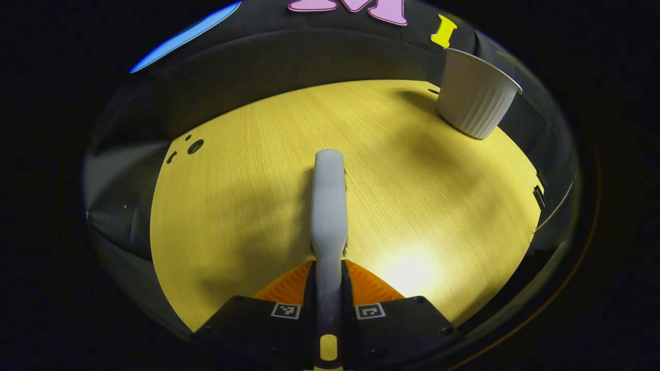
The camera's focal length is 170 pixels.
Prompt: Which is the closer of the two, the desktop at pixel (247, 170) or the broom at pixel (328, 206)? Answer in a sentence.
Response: The broom is closer to the camera.

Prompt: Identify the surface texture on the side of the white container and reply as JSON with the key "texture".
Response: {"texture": "vertical ridges"}

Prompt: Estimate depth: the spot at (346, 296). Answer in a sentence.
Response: The camera is 3.2 inches from the spot at (346, 296).

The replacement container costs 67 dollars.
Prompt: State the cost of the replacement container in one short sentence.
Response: The replacement container costs 67 dollars.

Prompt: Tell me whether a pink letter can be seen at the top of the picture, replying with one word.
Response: Yes

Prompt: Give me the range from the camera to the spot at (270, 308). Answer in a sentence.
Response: The camera is 2.4 inches from the spot at (270, 308).

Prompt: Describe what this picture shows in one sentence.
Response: A gripper with orange fingers holds a grey brush-like tool over a yellow wood-grain table, with a white ribbed container towards the back and colourful letters on a dark background.

